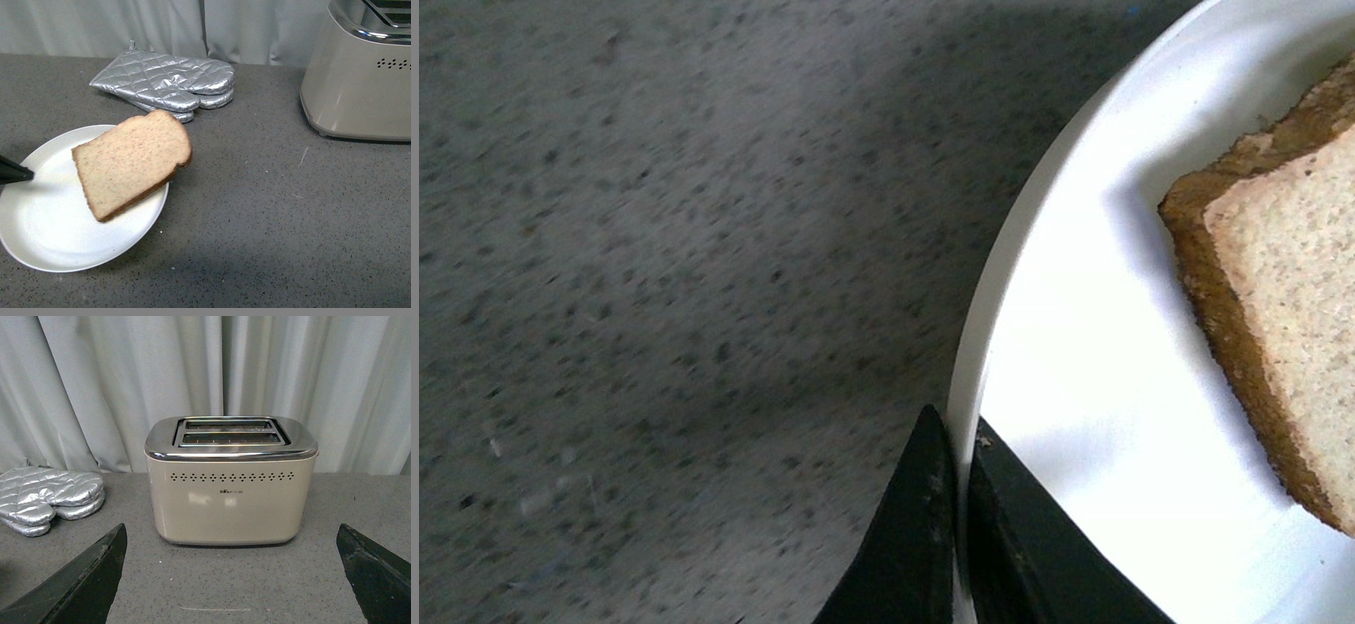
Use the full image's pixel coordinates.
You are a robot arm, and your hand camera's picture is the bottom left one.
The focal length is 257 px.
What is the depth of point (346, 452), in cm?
61.9
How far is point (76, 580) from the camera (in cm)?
6.8
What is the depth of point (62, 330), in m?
0.466
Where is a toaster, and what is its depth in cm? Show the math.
Position in the image: (231, 483)
Endpoints: (149, 480), (310, 480)
Apparent size = 310 - 149 = 161 px
Physical size: about 23.5 cm
Depth = focal length * physical size / apparent size = 257 * 23.5 / 161 = 37.5 cm
